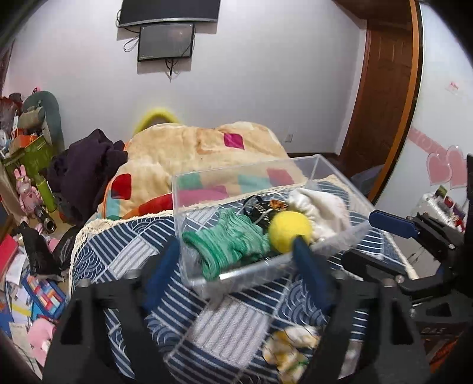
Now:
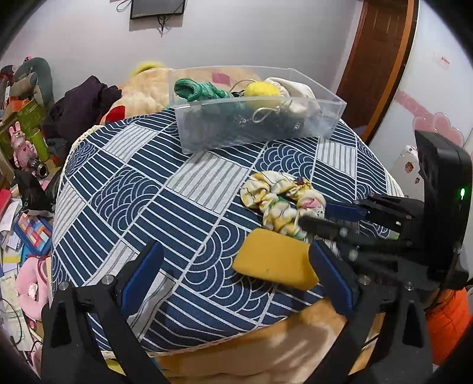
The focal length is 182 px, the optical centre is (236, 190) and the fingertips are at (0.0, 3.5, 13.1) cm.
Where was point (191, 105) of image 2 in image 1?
[208, 282]
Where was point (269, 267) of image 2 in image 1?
out of view
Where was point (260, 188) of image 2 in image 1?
[282, 350]
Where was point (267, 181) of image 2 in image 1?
[290, 341]
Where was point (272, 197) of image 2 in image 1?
[293, 360]
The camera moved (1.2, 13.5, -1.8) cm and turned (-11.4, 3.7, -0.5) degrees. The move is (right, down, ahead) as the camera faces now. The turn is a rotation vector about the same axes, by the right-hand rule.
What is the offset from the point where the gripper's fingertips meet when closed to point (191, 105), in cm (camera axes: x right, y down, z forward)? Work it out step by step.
In image 1: (208, 282)
Lens distortion: too large to triangulate
Depth by eye ≈ 16.7 cm
Right of the camera ≈ -4.7 cm
Down from the camera ≈ -8.7 cm
Offset = (right, down, depth) − fingertips = (-4.7, -8.7, 16.7) − (0.0, 3.5, 13.1) = (-4.7, -12.2, 3.6) cm
Is that point where the fingertips would close? no
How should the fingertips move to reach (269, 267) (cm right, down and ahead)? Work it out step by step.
In image 1: out of view, so can't triangulate
Depth by eye ≈ 11.5 cm
Right of the camera ≈ 2.2 cm
Down from the camera ≈ 5.2 cm
Offset = (right, down, depth) − fingertips = (2.2, 5.2, 11.5) − (0.0, 3.5, 13.1) = (2.2, 1.7, -1.6) cm
Is that point where the fingertips would close? maybe
